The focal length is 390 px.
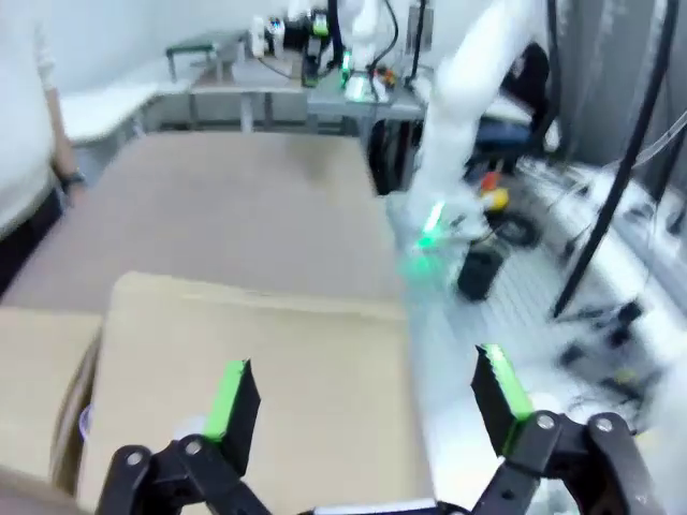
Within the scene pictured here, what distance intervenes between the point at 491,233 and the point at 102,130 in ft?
3.723

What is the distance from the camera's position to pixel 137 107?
3.778ft

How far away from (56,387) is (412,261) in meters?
0.715

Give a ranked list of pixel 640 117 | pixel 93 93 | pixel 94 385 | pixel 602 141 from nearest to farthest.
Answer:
pixel 94 385 < pixel 640 117 < pixel 93 93 < pixel 602 141

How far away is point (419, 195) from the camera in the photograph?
89.9 cm

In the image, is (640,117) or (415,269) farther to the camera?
(415,269)

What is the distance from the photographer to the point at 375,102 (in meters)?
1.841

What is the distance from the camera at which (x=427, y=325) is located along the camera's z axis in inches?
27.44

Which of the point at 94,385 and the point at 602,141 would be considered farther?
the point at 602,141

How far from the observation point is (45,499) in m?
0.228

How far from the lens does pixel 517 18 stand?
1.836 feet

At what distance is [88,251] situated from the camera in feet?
1.719

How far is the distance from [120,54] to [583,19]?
12.211ft

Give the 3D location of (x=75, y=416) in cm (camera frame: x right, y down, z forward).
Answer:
(-21.6, 12.4, 24.4)

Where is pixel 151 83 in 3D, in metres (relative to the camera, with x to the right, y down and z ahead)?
(-0.935, -0.879, 1.600)

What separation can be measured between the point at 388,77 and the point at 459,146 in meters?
1.777

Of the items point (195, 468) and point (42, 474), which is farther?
point (42, 474)

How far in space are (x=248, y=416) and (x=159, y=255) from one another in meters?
0.486

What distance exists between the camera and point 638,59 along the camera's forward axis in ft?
6.065

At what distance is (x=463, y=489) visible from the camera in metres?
0.456

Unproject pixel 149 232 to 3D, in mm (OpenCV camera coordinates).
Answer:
(-315, -50, 579)

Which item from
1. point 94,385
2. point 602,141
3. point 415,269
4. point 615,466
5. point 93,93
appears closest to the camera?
point 615,466

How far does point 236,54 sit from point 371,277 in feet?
6.555
